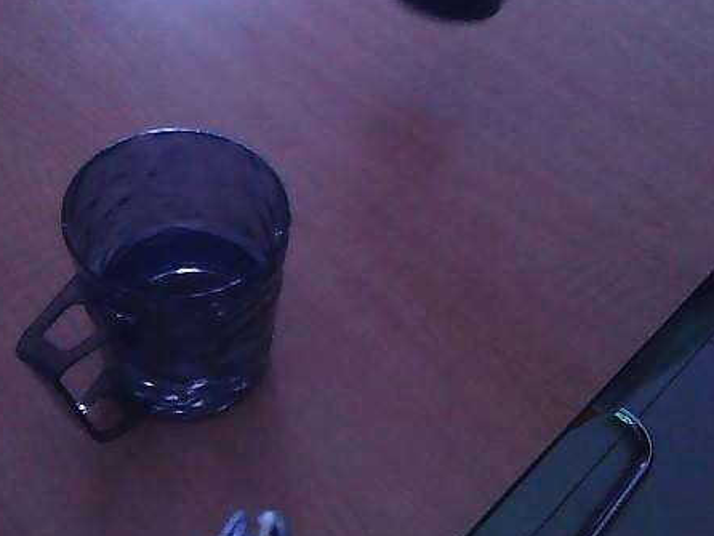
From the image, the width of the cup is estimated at 7.9 centimetres.
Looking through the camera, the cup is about 30.6 centimetres away.
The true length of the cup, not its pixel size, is 13.0 centimetres.
